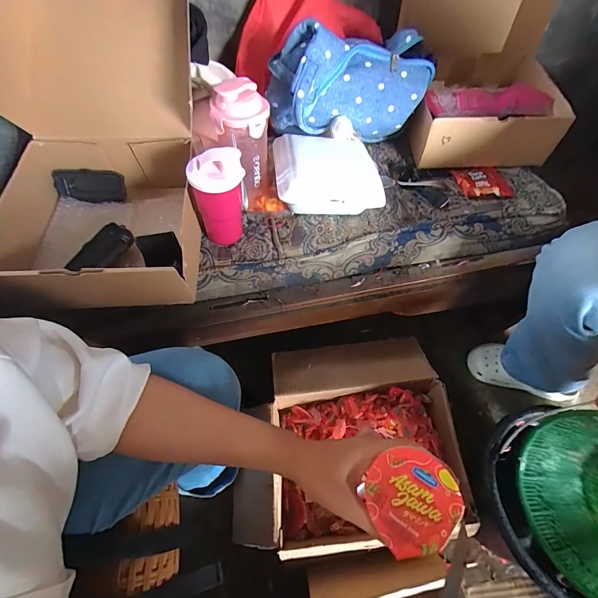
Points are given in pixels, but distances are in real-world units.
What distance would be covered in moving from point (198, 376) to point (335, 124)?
0.53 m

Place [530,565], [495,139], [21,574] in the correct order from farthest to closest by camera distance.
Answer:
1. [495,139]
2. [530,565]
3. [21,574]

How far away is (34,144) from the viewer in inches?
20.95

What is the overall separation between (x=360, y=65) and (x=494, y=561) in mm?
957

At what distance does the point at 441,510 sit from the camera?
0.27 meters

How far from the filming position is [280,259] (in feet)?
1.80

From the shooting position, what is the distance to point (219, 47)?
0.81m

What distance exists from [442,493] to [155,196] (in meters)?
0.62

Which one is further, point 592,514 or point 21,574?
point 592,514

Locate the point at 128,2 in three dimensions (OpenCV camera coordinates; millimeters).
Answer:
(-284, -493, 542)

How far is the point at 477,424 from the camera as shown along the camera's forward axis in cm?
76.3

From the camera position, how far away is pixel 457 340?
845 mm

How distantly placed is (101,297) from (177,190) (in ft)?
0.85

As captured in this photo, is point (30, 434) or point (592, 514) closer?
point (30, 434)

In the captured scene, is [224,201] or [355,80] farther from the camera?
[355,80]

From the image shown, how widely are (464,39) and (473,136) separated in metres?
0.34

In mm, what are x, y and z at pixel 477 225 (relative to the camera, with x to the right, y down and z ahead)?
(322, -131, 587)

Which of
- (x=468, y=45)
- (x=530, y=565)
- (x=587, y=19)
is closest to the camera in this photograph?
(x=530, y=565)

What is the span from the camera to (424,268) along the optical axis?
597 millimetres

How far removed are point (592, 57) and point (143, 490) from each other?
1.50m

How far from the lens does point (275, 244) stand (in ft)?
1.85

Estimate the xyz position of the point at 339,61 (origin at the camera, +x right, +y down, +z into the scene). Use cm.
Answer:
(6.8, -40.3, 55.5)

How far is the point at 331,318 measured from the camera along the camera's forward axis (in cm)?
62.8
